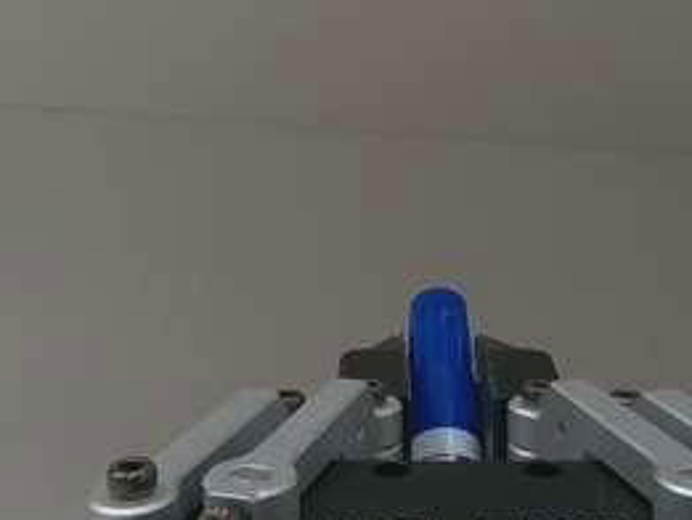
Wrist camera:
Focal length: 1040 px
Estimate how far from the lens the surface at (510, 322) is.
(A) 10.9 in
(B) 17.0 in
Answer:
B
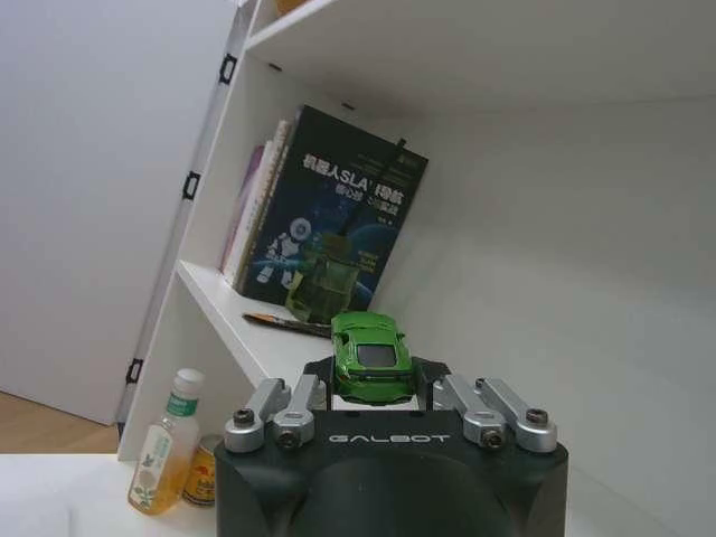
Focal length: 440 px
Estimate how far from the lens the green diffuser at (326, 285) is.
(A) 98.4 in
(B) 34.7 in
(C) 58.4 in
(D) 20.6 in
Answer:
D
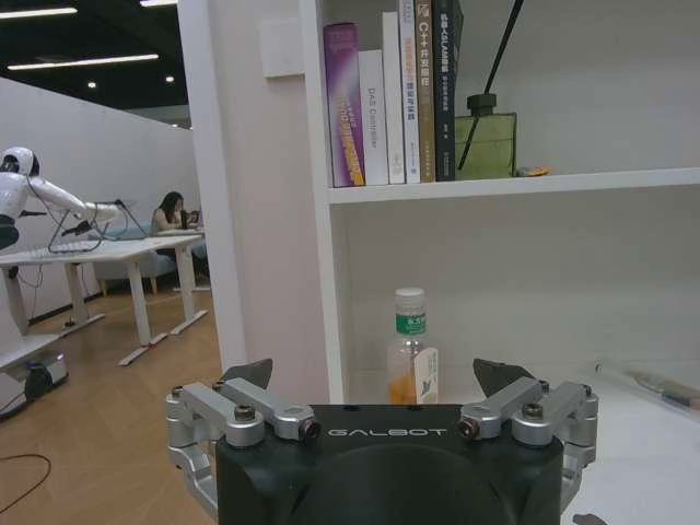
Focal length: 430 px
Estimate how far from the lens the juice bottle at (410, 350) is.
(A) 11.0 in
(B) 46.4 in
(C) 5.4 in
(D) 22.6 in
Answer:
D
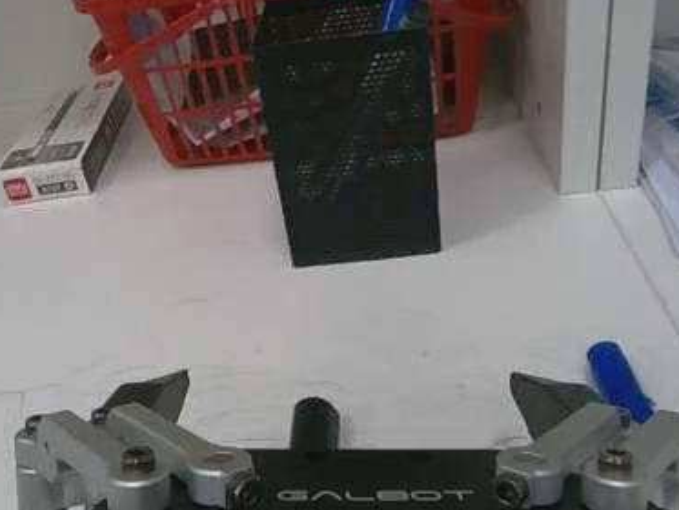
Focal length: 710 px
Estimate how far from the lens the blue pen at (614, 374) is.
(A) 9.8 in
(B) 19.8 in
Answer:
A
